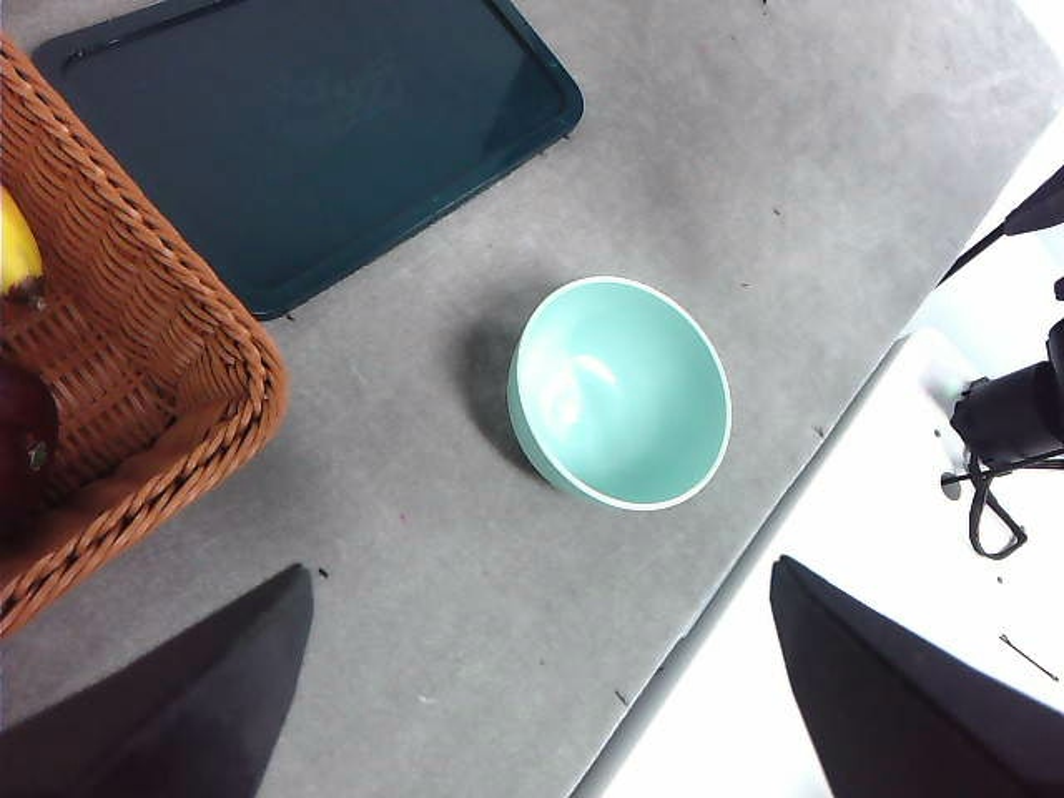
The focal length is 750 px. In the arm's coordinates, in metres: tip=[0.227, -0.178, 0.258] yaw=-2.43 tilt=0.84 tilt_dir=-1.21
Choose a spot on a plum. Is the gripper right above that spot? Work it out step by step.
Plum: at (19, 438)
Spot straight below the gripper: (351, 676)
Error right in the picture ≈ -0.130 m
Error up in the picture ≈ 0.073 m
Picture right, in the arm's axes = (cos(yaw), sin(yaw)) = (cos(-2.43), sin(-2.43)) = (-0.757, -0.653)
Picture up, in the arm's axes = (-sin(yaw), cos(yaw)) = (0.653, -0.757)
Move = error right × picture right + error up × picture up = -0.130 × (-0.757, -0.653) + 0.073 × (0.653, -0.757) = (0.146, 0.030) m
New position = tip + move = (0.227, -0.178) + (0.146, 0.030) = (0.373, -0.148) m
Length of the move = √(0.146² + 0.030²) = 0.149 m
Lined up (within 0.02 m)? 0.149 ≥ 0.02, so no
